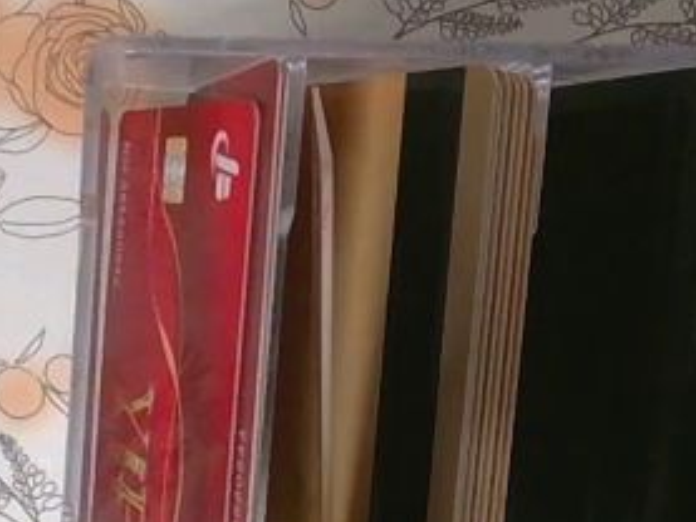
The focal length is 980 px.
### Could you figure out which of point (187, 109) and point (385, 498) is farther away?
Point (187, 109) is the farther one.

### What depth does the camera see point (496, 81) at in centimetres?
Maybe 12.3 cm.

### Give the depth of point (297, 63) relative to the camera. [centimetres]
I'd estimate 13.5 cm.

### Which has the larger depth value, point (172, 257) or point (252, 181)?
That's point (172, 257).

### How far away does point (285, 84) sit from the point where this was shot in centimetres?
It's roughly 13.5 cm from the lens.

